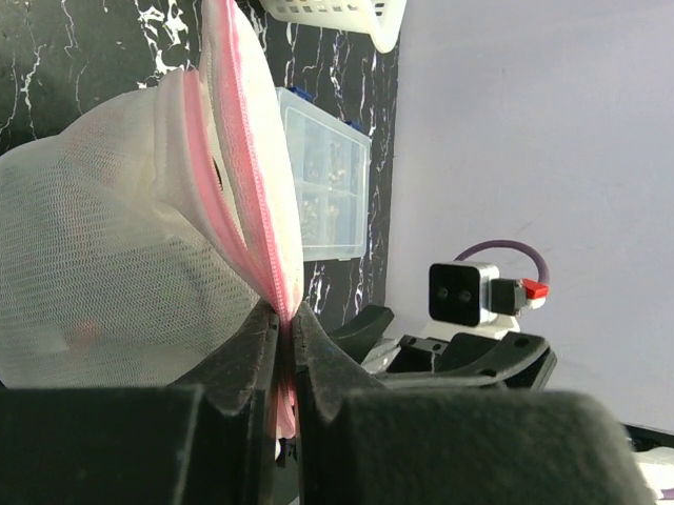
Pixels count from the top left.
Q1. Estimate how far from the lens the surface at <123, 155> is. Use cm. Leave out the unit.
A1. 15.1

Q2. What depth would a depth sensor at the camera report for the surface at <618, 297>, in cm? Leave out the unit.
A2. 66.8

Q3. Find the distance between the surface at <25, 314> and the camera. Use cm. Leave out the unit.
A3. 15.6

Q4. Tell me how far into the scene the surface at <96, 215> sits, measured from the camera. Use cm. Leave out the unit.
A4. 14.8

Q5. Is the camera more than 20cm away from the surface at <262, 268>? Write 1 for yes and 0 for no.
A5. 0

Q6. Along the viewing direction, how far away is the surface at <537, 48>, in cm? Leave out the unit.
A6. 72.5

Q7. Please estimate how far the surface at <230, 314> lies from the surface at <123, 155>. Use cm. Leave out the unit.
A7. 6.6

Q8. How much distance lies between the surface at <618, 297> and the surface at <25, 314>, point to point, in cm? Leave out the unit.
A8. 71.9

